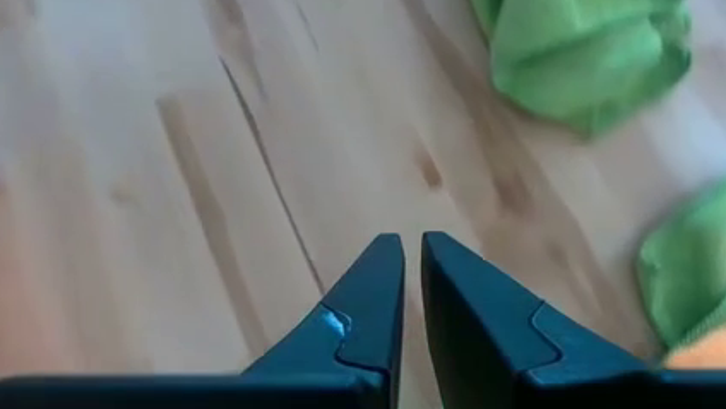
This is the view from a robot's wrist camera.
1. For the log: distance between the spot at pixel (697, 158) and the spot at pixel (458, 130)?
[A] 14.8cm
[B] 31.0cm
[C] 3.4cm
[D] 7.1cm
[A] 14.8cm
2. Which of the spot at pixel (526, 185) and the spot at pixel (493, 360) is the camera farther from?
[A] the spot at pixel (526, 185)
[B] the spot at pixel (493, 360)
[A] the spot at pixel (526, 185)
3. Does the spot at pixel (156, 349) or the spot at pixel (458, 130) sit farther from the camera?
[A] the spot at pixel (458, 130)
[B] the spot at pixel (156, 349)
[A] the spot at pixel (458, 130)
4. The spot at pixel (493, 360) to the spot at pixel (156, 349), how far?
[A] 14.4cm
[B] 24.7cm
[B] 24.7cm
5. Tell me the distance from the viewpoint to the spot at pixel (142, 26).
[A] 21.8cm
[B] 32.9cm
[B] 32.9cm
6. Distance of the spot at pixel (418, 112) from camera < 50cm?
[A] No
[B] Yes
[B] Yes
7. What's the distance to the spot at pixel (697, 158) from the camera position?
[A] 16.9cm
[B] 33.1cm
[B] 33.1cm
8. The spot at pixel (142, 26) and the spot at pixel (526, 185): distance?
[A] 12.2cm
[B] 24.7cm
[B] 24.7cm
